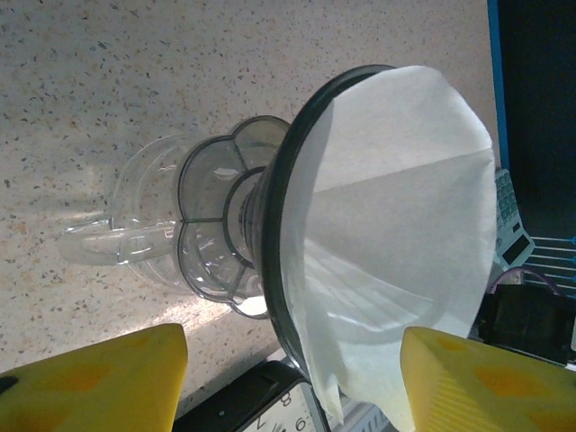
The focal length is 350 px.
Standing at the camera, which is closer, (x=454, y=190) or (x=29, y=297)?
(x=454, y=190)

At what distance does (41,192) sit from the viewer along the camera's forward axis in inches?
7.68

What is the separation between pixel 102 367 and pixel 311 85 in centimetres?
29.6

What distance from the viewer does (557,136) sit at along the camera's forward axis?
1.874ft

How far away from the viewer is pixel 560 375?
0.064 meters

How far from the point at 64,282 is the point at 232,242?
0.390 feet

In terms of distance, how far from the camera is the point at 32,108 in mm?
191

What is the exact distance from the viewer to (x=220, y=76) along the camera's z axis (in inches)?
10.27

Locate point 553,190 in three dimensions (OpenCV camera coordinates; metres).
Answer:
(0.459, -0.043, 0.598)

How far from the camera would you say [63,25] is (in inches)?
7.80

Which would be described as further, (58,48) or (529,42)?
(529,42)

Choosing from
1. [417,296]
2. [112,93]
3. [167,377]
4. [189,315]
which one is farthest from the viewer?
[189,315]

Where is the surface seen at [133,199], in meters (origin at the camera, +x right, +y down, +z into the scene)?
(-0.100, -0.010, 0.226)

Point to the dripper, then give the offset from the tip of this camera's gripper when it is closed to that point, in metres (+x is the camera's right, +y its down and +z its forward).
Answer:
(216, 220), offset (-0.032, -0.032, 0.060)

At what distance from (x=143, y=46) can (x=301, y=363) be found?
222mm

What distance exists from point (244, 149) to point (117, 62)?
0.402ft

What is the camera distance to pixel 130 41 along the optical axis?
0.725ft

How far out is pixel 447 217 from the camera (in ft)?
0.444
